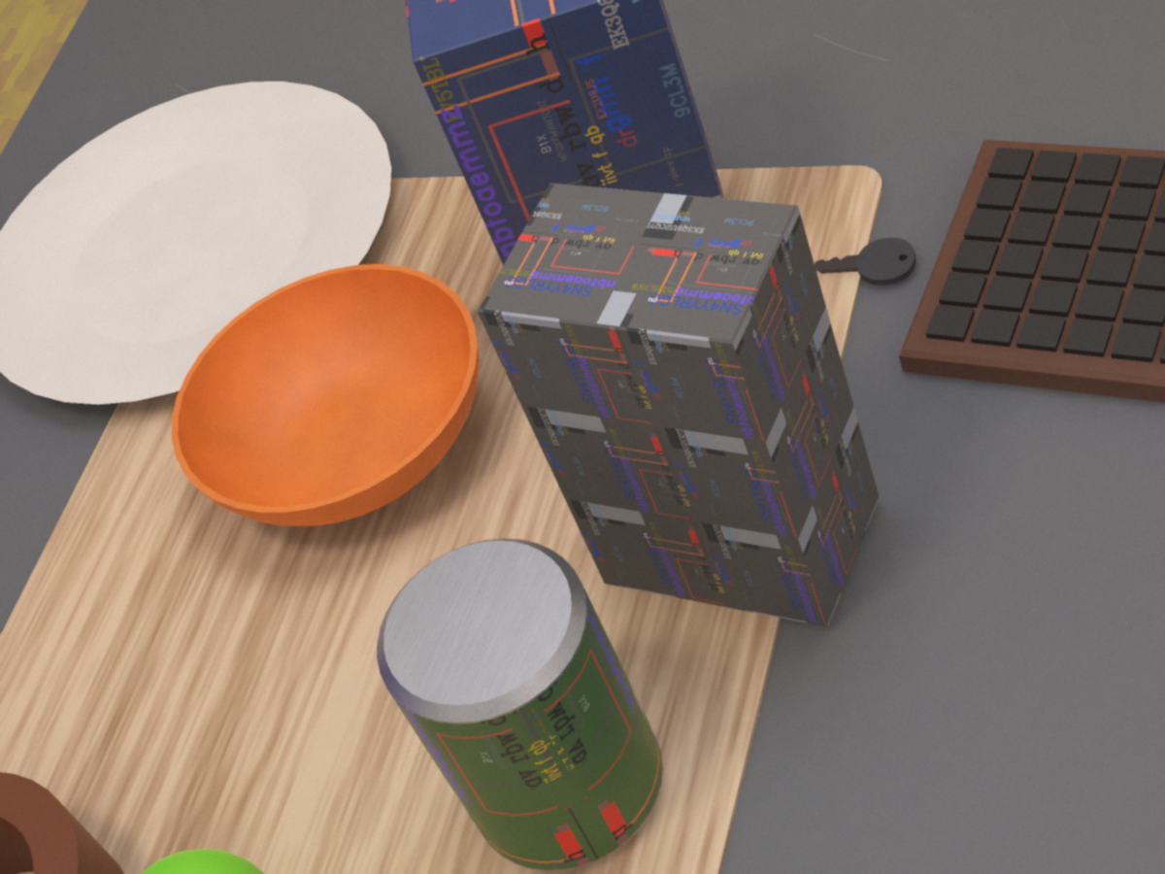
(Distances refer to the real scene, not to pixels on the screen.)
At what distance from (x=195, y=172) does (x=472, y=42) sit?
1.029 ft

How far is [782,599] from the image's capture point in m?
0.751

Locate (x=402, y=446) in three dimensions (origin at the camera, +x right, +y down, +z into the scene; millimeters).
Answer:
(-79, 4, 875)

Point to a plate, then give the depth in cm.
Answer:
[182, 234], 101.7 cm

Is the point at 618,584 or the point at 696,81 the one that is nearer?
the point at 618,584

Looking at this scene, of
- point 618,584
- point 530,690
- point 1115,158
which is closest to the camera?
point 530,690

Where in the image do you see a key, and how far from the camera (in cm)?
[876,262], 86.6 cm

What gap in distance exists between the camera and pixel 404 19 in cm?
109.5

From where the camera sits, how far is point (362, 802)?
0.764 metres

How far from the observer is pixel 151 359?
0.951 metres

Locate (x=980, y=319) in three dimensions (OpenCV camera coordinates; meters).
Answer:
(0.163, -0.048, 0.813)

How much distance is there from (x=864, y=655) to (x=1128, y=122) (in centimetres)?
29.7

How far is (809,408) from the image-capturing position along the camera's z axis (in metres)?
0.705

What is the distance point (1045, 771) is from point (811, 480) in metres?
0.131

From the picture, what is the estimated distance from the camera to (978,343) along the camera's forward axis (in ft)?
2.655

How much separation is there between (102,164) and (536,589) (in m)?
0.506

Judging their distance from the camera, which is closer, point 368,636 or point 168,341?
point 368,636

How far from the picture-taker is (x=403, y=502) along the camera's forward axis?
33.80 inches

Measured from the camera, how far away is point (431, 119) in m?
1.031
